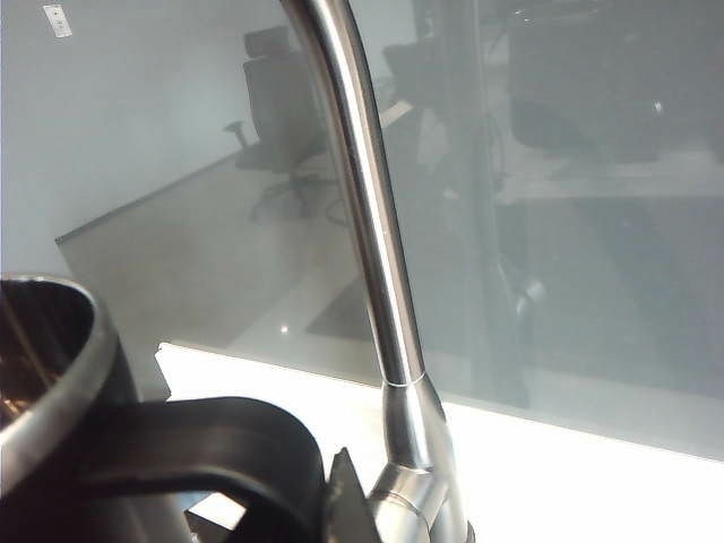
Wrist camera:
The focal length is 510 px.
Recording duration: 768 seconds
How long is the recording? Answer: The recording lasts 768 seconds.
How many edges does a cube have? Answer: Twelve edges
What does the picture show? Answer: It shows a curved, faucet-like metal tube beside a dark, mug-like container, with an office chair seen dimly behind.
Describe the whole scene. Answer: A shiny, curved metal tube rises from a jointed base in front of a gray glassy surface. A dark container with a metal rim and a black handle is close to the camera on the left. An office chair and floor appear faintly in the background, and a bright white surface runs along the bottom.
From this vantage point, how far off is the curving faucet seen at x=375, y=260 (mm)? Return JSON. Answer: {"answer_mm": 251}
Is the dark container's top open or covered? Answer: Its top is open.
